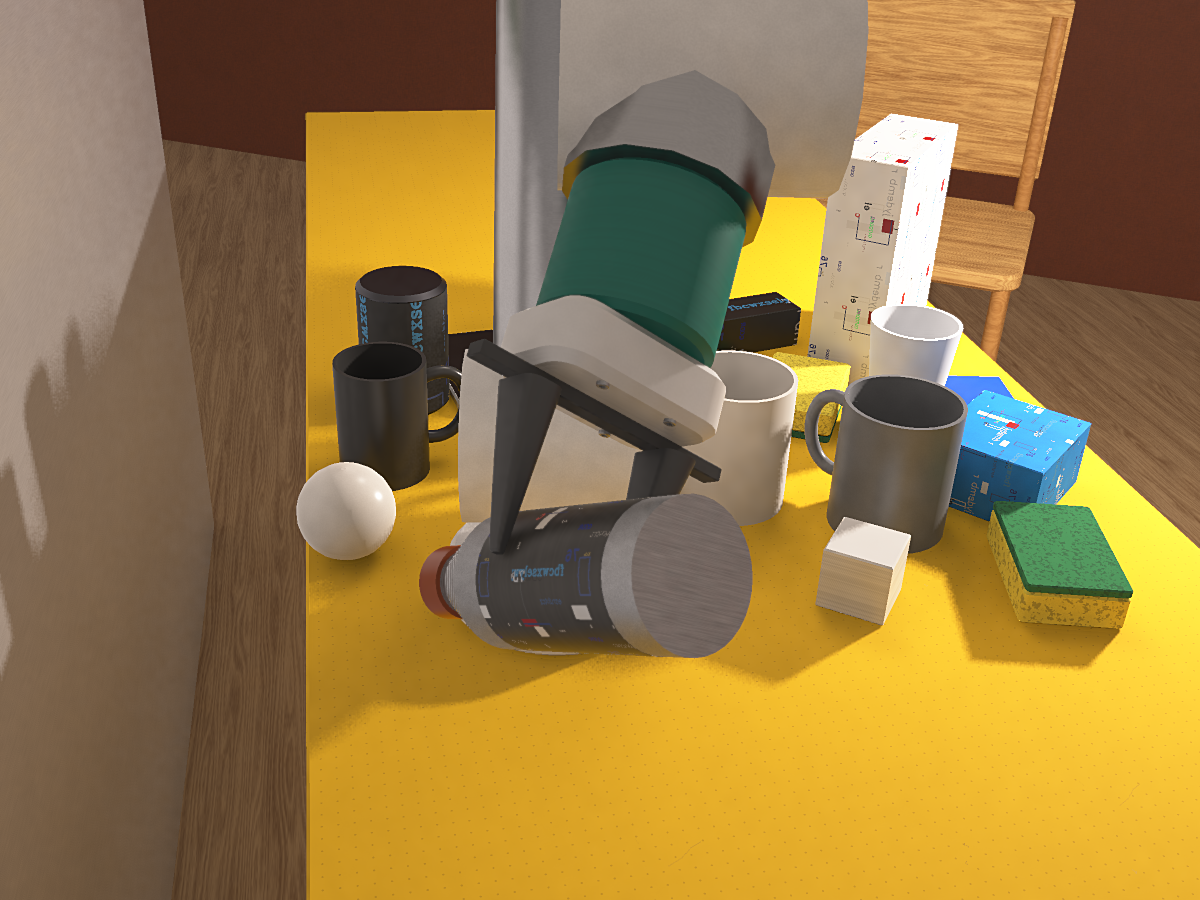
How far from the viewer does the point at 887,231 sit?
1.053m

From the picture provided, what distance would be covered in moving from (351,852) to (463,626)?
0.635ft

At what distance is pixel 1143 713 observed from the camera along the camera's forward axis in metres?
0.753

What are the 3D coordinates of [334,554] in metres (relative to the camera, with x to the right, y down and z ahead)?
(-0.178, 0.070, 0.838)

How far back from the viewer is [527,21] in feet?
2.249

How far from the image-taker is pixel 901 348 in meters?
0.987

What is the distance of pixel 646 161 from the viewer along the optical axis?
0.473 meters

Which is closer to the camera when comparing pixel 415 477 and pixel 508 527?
pixel 508 527

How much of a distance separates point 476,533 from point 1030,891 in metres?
0.365

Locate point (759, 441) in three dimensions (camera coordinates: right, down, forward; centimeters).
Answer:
(11.3, -0.6, 88.7)

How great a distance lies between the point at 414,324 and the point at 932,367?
414 mm

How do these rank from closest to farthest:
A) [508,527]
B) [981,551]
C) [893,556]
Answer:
[508,527] < [893,556] < [981,551]

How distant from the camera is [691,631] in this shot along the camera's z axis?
1.301 feet

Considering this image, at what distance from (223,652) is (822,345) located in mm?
1162

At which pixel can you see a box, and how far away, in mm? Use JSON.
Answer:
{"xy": [880, 234], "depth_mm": 1057}

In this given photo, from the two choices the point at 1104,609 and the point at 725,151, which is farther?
the point at 1104,609

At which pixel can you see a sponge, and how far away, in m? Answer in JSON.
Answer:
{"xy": [1058, 565], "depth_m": 0.833}

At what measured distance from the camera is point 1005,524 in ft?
2.871

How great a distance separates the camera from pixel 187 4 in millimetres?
3979
